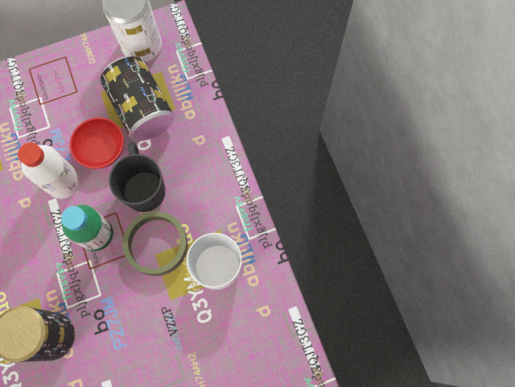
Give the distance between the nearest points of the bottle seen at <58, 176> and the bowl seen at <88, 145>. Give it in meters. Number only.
0.010
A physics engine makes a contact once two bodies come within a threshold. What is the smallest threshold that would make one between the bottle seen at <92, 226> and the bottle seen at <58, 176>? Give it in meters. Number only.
0.047
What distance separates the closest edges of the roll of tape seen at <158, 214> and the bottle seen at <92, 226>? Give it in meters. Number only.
0.022
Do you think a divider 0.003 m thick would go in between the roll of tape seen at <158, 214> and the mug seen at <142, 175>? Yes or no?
Yes.
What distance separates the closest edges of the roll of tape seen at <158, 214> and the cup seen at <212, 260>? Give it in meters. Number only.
0.017
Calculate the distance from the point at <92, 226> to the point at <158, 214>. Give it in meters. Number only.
0.102
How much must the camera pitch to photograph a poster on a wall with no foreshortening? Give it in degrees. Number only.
74
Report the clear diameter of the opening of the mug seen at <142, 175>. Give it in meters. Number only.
0.069
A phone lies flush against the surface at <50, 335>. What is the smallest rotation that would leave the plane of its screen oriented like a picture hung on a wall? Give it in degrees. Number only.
0
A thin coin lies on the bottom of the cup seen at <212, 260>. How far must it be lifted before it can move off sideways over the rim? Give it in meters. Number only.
0.065
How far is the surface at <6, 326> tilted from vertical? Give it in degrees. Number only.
90
